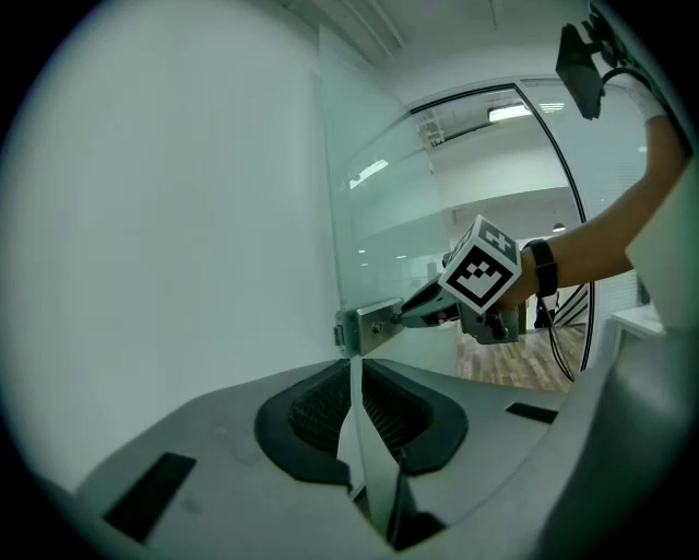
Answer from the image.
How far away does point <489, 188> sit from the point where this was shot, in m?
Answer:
It's about 1.99 m away.
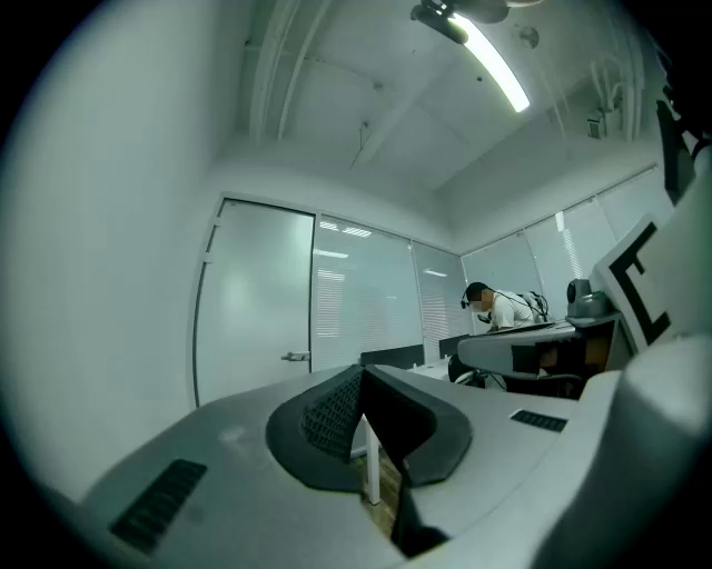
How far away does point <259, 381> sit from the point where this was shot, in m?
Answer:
It's about 1.08 m away.
